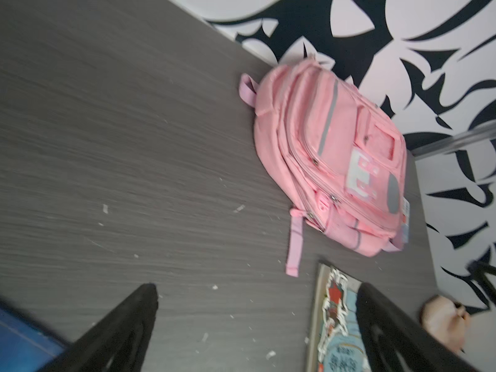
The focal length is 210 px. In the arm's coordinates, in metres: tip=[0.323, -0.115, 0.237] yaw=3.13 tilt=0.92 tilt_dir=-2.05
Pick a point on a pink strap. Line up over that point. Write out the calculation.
Pink strap: pixel (249, 86)
Spot straight below the gripper: (164, 269)
Offset right in the picture ≈ 0.120 m
Offset up in the picture ≈ 0.322 m
Picture right, in the arm's axes = (cos(yaw), sin(yaw)) = (cos(3.13), sin(3.13)) = (-1.000, 0.012)
Picture up, in the arm's axes = (-sin(yaw), cos(yaw)) = (-0.012, -1.000)
Move = offset right · picture right + offset up · picture up = 0.120 · (-1.000, 0.012) + 0.322 · (-0.012, -1.000) = (-0.124, -0.321) m
New position = tip + move = (0.323, -0.115) + (-0.124, -0.321) = (0.199, -0.436) m
Distance to move = √((-0.124)² + (-0.321)²) = 0.344 m
Lined up already (within 0.02 m)? 0.344 ≥ 0.02, so no
